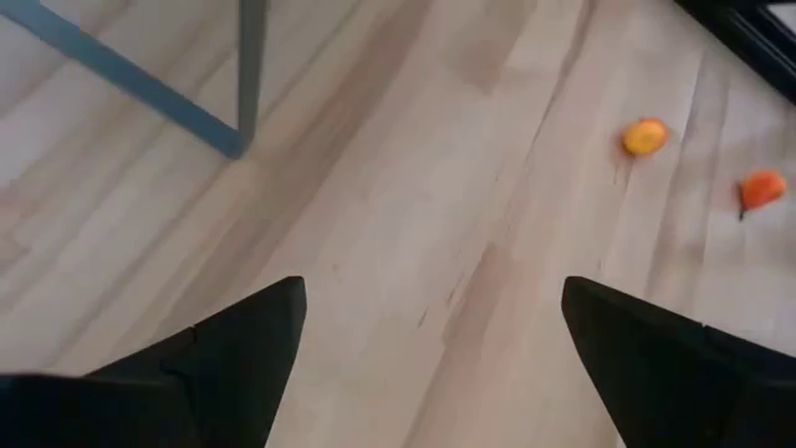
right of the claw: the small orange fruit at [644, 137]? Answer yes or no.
yes
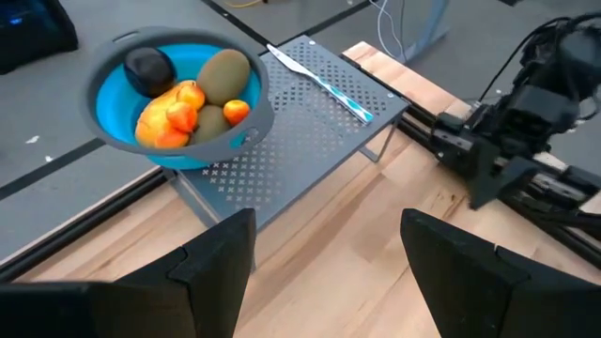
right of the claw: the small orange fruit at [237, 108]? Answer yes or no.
no
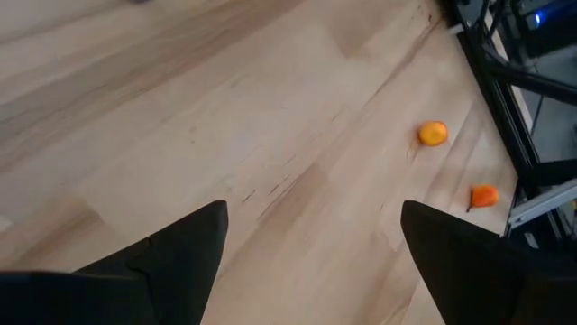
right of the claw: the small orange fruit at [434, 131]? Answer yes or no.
yes
